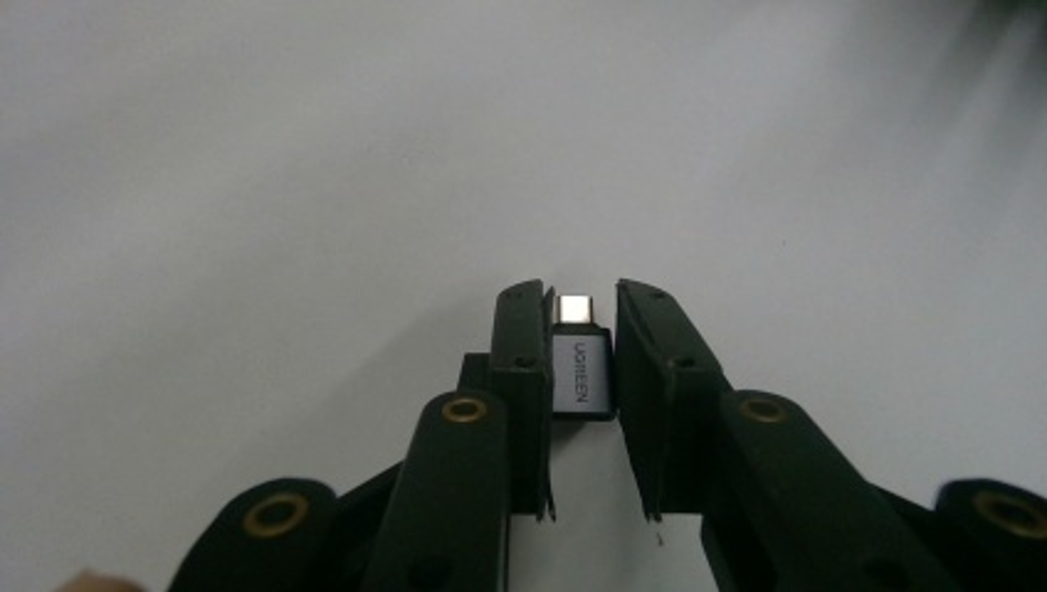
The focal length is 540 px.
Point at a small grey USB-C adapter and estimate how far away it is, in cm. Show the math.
Location: (583, 390)
Opposite edges: (580, 296), (585, 417)
Size in the image = sqrt((585 - 580)^2 + (417 - 296)^2) = 121 px
Real size ≈ 2.2 cm
Depth = focal length * real size / size in the image = 540 * 2.2 / 121 = 9.8 cm
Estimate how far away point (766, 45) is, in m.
0.181
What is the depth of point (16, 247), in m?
0.118
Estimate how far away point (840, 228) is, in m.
0.148
